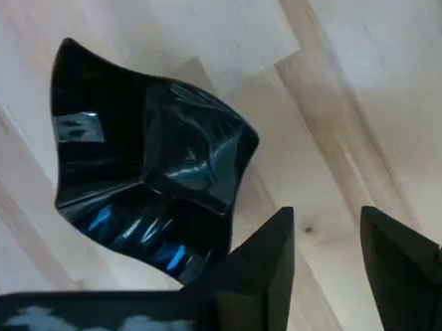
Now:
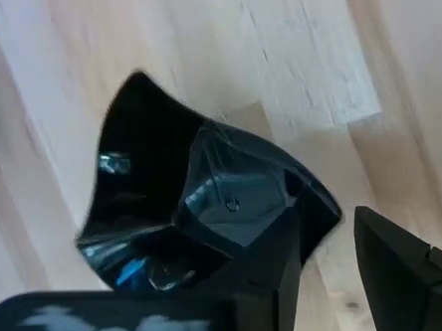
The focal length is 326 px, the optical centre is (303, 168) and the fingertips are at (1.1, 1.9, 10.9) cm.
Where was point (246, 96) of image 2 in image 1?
[183, 52]
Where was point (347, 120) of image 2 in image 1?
[274, 62]
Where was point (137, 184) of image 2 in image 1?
[102, 144]
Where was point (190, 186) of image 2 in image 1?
[148, 140]
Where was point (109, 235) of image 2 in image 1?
[82, 196]
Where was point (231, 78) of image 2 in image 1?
[168, 37]
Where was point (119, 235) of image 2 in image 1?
[92, 195]
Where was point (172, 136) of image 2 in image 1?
[123, 97]
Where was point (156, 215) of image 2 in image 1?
[124, 175]
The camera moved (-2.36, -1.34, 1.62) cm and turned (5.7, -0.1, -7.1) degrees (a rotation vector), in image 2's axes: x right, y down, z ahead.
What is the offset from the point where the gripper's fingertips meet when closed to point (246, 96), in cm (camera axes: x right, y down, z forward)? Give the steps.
Match in image 1: (183, 52)
Lens distortion: small
Without the rotation = (183, 52) rotated by (-5.7, 0.1, 7.1) degrees = (200, 74)
Disparity in x = 200 - 246 = -46 px
Pixels from centre = 200 - 303 = -103 px
Depth = (focal length * move right - pixels from centre * move ahead) / disparity = (326 * (-2.36) - (-103) * 1.62) / (-46) = (-769.36 - (-166.86)) / (-46) = -602.5 / (-46) = 13.1 cm
Right of the camera = (x - centre x) * depth / focal length = (246 - 303) * 13.1 / 326 = -2.3 cm
Down from the camera = (y - centre y) * depth / focal length = (96 - 168) * 13.1 / 326 = -2.9 cm
From the fingertips = (right, down, depth) - fingertips = (-2.3, -2.9, 13.1) - (1.1, 1.9, 10.9) = (-3.4, -4.8, 2.2) cm
Would closing now pinch that exact spot? no
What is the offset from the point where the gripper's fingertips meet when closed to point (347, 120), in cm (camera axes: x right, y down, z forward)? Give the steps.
Match in image 1: (274, 62)
Lens distortion: small
Without the rotation = (274, 62) rotated by (-5.7, 0.1, 7.1) degrees = (286, 94)
Disparity in x = 286 - 347 = -61 px
Pixels from centre = 286 - 303 = -17 px
Depth = (focal length * move right - pixels from centre * move ahead) / disparity = (326 * (-2.36) - (-17) * 1.62) / (-61) = (-769.36 - (-27.54)) / (-61) = -741.82 / (-61) = 12.2 cm
Right of the camera = (x - centre x) * depth / focal length = (347 - 303) * 12.2 / 326 = 1.6 cm
Down from the camera = (y - centre y) * depth / focal length = (120 - 168) * 12.2 / 326 = -1.8 cm
From the fingertips = (right, down, depth) - fingertips = (1.6, -1.8, 12.2) - (1.1, 1.9, 10.9) = (0.5, -3.7, 1.3) cm
Would closing now pinch that exact spot? no
